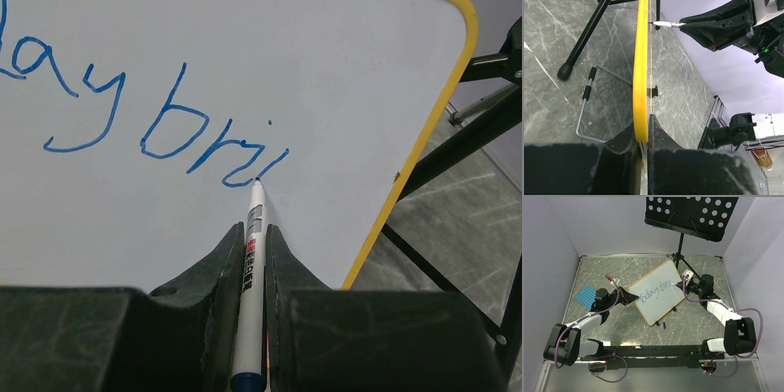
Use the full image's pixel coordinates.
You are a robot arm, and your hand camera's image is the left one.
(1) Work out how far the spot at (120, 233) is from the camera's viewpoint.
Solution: 219 millimeters
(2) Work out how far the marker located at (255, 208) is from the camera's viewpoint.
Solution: 169 millimeters
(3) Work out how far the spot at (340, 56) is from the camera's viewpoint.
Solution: 179 millimeters
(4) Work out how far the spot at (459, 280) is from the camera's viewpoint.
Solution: 351 millimeters
